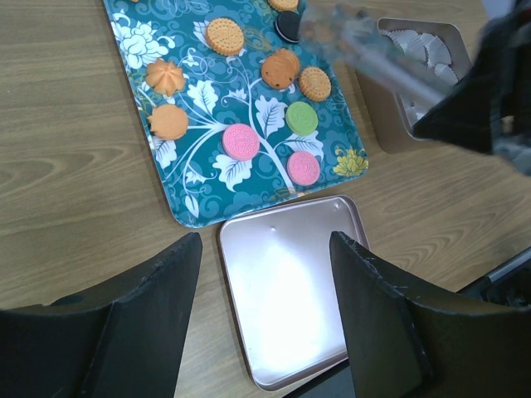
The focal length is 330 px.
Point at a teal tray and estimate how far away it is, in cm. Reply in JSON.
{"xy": [209, 186], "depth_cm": 35.6}
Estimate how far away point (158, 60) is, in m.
0.36
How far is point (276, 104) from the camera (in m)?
0.41
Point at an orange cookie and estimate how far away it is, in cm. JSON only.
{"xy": [168, 119], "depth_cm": 34.0}
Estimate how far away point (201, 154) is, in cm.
36.0
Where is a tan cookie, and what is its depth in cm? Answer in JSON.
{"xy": [226, 37], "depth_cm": 39.3}
